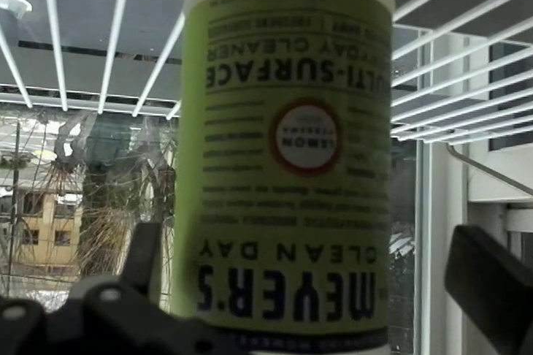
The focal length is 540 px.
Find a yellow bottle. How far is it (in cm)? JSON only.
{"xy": [292, 139], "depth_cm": 14.3}
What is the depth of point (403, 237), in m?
0.518
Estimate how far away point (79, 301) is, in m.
0.116
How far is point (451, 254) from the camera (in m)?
0.159
